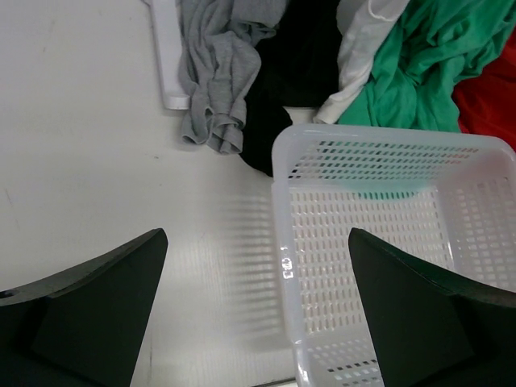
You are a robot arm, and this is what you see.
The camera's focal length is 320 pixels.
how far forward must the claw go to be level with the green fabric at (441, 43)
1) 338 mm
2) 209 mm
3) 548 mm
1) 338 mm
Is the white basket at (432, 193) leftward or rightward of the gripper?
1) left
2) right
2) right
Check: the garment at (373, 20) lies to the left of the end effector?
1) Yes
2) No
2) No
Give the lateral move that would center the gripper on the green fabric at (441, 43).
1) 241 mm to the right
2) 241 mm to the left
1) 241 mm to the right
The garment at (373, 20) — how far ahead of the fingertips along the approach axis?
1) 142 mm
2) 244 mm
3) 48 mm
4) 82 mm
2) 244 mm
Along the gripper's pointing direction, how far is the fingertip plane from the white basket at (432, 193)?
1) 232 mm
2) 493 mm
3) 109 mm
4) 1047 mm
1) 232 mm
